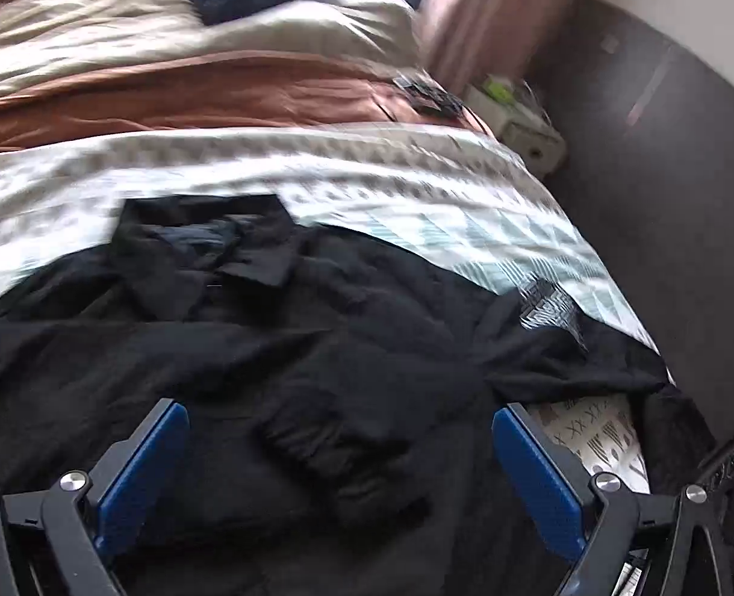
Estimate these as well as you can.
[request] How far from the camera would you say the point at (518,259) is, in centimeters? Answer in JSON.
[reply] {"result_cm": 51.3}
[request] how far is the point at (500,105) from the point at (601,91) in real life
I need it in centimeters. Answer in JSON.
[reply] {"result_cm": 56.4}
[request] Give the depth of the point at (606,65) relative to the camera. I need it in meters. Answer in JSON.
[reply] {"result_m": 1.171}
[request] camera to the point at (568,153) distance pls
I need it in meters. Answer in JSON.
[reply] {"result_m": 1.477}
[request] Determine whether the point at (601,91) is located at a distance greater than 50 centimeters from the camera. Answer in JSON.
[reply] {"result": true}
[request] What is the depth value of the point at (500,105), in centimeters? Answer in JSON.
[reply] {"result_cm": 126.8}
